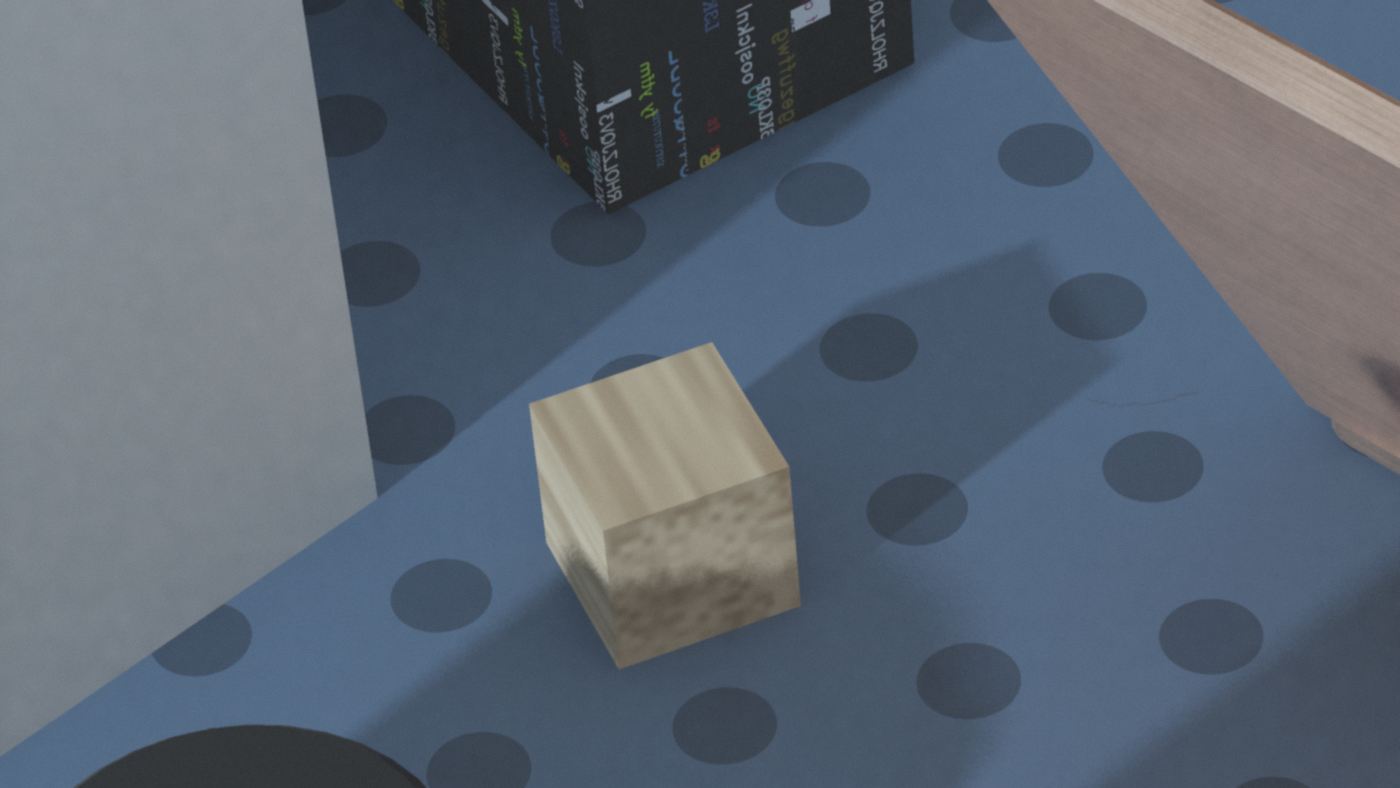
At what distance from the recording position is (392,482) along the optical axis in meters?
1.008

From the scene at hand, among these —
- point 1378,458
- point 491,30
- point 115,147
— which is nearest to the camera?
point 115,147

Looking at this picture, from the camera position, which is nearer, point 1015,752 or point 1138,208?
point 1015,752

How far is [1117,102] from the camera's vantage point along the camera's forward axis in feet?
2.862

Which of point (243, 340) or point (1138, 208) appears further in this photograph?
point (1138, 208)

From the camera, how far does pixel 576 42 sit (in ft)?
3.376

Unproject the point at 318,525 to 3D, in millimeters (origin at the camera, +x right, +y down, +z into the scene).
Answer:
(-64, 22, 998)

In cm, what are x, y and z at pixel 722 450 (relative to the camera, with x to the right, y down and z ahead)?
(0.4, 0.9, 96.2)

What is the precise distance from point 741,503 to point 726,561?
1.2 centimetres

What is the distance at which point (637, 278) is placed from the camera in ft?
3.414

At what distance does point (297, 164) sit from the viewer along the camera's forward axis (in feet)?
3.111

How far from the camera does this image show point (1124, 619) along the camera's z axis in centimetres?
97.4

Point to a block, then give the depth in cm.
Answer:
[666,504], 95.4 cm

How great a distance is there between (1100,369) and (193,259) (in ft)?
0.548

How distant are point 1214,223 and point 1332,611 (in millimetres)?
92

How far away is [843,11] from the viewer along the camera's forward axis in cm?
105.6

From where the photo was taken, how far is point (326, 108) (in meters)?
1.079

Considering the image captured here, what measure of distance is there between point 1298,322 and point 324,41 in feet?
0.761
